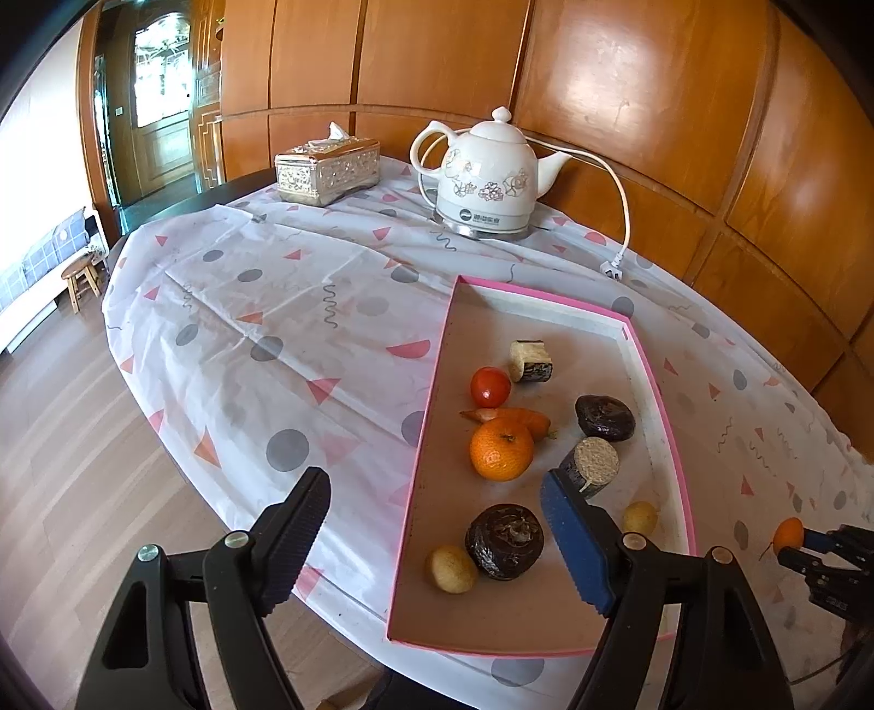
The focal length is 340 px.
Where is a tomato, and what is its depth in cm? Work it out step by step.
Position in the image: (490, 383)
Edge pixels: (470, 386), (511, 386)
Apparent span = 511 − 470 = 41 px
Real span ≈ 2.9 cm
Distance from the camera = focal length × real span ÷ apparent span = 340 × 2.9 ÷ 41 = 24.0 cm
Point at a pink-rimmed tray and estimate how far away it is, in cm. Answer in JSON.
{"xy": [535, 615], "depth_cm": 15.1}
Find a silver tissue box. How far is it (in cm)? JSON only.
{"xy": [314, 173], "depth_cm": 44.2}
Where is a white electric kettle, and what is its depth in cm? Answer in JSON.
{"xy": [492, 178], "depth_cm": 38.5}
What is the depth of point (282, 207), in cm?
47.2
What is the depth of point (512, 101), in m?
0.420
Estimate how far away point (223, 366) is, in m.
0.244
